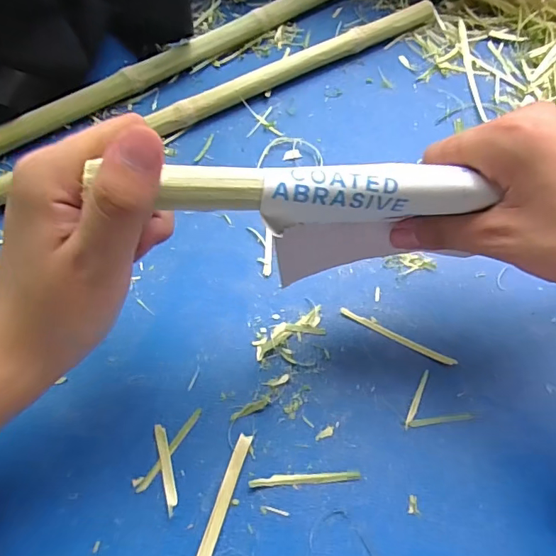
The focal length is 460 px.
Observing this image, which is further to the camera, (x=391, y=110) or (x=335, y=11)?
(x=335, y=11)

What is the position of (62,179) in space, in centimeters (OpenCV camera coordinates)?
(-8.8, -4.0, 18.9)

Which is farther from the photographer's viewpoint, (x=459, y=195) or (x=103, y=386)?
(x=103, y=386)

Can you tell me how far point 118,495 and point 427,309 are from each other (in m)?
0.228

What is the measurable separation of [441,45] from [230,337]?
1.217 feet

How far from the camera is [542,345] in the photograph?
0.310 metres

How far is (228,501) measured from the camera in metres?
0.259

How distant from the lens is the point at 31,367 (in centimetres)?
20.6

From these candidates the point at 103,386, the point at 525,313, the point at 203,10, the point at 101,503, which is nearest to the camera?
the point at 101,503

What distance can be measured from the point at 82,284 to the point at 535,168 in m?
0.203

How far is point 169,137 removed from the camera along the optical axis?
1.315 ft

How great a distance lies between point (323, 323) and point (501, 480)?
0.139 m

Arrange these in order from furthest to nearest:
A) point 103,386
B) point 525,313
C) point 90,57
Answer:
point 90,57 → point 525,313 → point 103,386

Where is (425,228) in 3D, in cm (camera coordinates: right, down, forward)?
(8.1, -2.7, 25.4)

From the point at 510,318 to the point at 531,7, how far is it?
333mm

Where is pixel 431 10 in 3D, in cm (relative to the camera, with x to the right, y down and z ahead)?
(15.7, -27.4, 47.5)

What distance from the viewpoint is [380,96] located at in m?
0.433

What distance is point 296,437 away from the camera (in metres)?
0.279

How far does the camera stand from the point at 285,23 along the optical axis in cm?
47.9

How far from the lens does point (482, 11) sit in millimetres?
478

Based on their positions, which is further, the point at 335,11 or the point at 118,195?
the point at 335,11

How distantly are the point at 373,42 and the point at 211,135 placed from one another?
0.639 feet

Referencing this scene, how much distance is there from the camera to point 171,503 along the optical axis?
0.849 ft
